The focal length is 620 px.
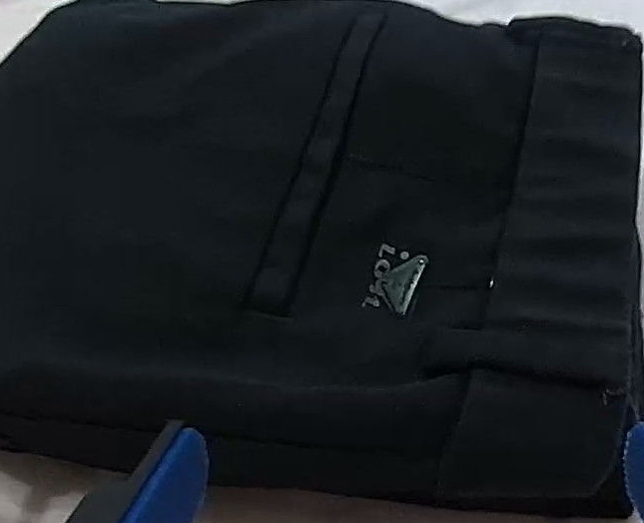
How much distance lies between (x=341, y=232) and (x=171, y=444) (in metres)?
0.106

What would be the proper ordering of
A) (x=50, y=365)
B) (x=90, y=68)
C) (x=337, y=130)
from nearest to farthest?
(x=50, y=365) → (x=337, y=130) → (x=90, y=68)

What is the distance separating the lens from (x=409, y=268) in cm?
19.0

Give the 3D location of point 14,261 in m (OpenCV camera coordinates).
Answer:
(-0.119, 0.000, 0.215)

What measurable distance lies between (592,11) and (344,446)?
346 mm

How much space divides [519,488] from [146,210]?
156mm

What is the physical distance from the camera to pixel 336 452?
0.519 feet

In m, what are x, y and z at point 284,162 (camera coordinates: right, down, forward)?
(-0.014, -0.035, 0.215)

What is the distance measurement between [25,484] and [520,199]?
0.201 metres

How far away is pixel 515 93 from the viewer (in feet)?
0.689

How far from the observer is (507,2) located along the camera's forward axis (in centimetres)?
37.1

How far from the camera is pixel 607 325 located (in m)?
0.158

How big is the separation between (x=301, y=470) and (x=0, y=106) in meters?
0.228

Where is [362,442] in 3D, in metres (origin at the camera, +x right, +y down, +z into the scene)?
(0.010, 0.047, 0.155)

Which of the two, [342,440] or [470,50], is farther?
[470,50]

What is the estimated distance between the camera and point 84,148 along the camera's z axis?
24.2 cm

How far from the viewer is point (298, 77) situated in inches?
9.14

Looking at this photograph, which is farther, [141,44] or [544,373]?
[141,44]

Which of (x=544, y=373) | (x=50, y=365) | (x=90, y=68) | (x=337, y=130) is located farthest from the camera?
(x=90, y=68)

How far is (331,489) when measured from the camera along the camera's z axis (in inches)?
6.69

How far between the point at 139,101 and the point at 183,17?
0.181ft

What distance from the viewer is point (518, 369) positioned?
152 millimetres

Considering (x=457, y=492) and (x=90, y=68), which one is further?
(x=90, y=68)
